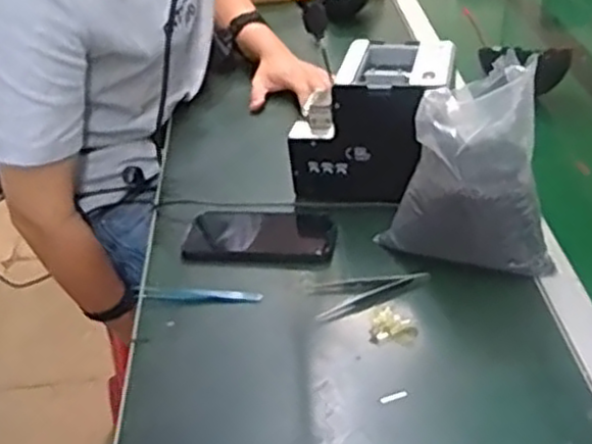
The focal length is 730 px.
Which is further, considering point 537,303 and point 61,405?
point 61,405

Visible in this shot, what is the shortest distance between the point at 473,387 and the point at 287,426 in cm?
16.4

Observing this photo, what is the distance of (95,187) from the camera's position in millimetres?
1065

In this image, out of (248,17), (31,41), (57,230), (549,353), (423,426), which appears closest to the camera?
(423,426)

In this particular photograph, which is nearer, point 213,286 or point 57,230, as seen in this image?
point 213,286

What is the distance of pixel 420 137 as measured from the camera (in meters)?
0.714

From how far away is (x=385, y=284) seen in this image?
2.370 feet

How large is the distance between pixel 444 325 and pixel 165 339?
0.265 metres

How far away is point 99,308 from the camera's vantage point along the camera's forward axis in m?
1.046

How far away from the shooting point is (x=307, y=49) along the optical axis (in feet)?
4.720

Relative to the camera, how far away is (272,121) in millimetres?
1077

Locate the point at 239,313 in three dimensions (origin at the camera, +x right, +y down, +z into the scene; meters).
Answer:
(-0.055, 0.090, 0.711)

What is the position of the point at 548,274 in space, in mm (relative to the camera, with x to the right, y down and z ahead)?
(257, 52, 720)

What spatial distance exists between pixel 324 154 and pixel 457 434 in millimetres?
389

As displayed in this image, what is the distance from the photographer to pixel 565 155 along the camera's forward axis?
94.1 centimetres

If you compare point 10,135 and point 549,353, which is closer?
point 549,353

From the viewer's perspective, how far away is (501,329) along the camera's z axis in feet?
2.234

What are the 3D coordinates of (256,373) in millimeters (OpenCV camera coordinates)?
(-35, 135, 646)

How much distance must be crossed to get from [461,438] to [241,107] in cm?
67.3

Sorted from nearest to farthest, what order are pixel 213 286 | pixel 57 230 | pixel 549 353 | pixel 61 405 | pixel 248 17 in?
pixel 549 353, pixel 213 286, pixel 57 230, pixel 248 17, pixel 61 405

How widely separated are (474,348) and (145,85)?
0.617m

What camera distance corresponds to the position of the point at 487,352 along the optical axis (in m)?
0.651

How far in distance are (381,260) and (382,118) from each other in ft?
0.508
